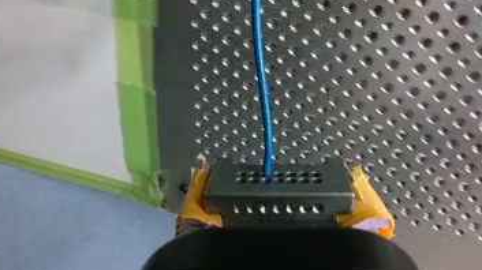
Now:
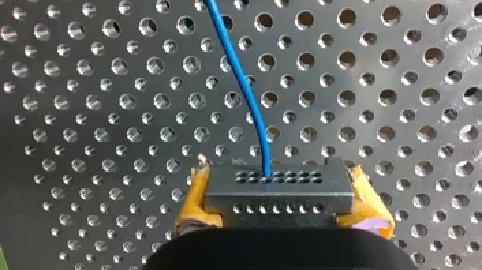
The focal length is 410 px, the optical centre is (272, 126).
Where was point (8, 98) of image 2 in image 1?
out of view
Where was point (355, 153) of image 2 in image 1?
[427, 58]
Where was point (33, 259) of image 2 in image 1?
[175, 105]
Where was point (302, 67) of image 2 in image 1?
out of view
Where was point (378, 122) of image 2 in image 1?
[449, 37]
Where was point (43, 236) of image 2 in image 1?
[186, 89]
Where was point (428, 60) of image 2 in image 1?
out of view
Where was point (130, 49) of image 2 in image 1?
out of view
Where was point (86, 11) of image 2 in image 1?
out of view
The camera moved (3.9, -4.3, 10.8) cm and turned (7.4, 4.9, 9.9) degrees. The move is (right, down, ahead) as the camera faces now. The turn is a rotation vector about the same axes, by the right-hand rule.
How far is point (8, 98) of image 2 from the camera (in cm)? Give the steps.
Same point in image 1: out of view, so can't triangulate
Estimated depth ≈ 24.0 cm
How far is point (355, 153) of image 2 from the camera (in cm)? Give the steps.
Same point in image 1: (427, 58)
Lens distortion: small
With the camera's turn undone = (427, 58) rotated by (-7.4, -4.9, -9.9) degrees = (377, 91)
Parallax in y = 91 - 153 = -62 px
Pixels from centre = 91 - 126 = -35 px
Depth = (focal length * move down - pixels from centre * move ahead) / parallax = (410 * (-4.3) - (-35) * 10.8) / (-62) = (-1763 - (-378)) / (-62) = -1385 / (-62) = 22.3 cm
